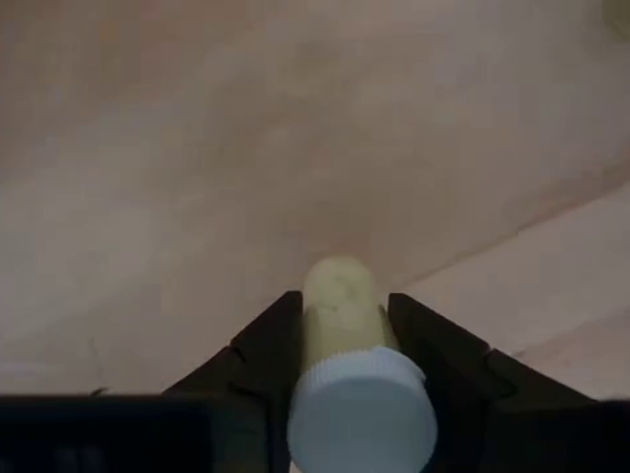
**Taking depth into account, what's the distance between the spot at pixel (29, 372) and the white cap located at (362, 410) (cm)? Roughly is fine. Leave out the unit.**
15

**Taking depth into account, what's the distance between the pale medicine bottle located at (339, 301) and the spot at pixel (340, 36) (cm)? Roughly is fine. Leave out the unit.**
8

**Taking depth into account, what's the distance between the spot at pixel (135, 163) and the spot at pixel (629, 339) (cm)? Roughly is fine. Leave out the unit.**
20

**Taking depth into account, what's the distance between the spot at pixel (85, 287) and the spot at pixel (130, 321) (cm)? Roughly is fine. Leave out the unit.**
2

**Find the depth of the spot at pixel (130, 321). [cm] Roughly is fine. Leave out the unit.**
16

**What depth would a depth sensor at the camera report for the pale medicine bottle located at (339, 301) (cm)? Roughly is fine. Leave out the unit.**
10

